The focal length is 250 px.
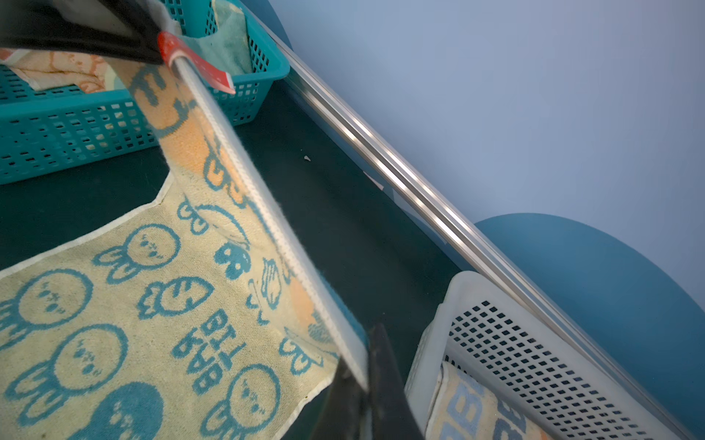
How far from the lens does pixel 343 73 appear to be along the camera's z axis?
0.377 m

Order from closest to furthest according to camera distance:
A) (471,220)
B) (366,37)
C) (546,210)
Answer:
(546,210), (366,37), (471,220)

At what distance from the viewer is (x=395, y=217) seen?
41.3 centimetres

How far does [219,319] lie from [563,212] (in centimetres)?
39.8

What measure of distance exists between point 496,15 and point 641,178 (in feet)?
0.665

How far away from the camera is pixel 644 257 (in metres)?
0.264

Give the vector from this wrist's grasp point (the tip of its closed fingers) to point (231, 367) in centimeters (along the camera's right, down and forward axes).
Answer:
(-11.7, 9.9, 14.3)

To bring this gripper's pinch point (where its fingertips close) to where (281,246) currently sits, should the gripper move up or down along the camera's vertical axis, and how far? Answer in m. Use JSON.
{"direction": "up", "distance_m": 0.037}

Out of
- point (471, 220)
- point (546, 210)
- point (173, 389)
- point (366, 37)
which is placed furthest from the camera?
point (471, 220)

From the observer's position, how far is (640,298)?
0.284 metres

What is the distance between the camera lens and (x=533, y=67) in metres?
0.245

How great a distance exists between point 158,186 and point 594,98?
0.474 metres

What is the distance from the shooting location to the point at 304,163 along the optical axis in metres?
0.400

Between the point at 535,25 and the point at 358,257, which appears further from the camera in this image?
the point at 358,257

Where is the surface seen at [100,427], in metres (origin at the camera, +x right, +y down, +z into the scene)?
(-0.197, 0.164, 0.192)

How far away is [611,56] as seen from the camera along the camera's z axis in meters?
0.211

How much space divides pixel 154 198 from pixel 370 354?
329mm

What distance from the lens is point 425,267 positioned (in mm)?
383

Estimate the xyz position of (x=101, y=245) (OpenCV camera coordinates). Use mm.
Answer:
(-256, 41, 250)

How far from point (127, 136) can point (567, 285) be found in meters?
0.564

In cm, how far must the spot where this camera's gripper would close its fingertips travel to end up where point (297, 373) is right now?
20.0

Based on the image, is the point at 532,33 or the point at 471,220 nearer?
the point at 532,33

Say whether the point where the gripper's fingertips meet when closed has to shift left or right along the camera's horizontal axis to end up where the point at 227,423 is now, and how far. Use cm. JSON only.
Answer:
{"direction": "left", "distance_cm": 11.1}

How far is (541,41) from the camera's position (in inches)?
9.15

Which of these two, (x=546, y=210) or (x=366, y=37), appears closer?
(x=546, y=210)

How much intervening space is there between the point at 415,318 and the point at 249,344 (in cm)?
20.7

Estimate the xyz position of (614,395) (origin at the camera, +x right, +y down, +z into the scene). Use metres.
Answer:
(0.277, 0.193, 0.263)
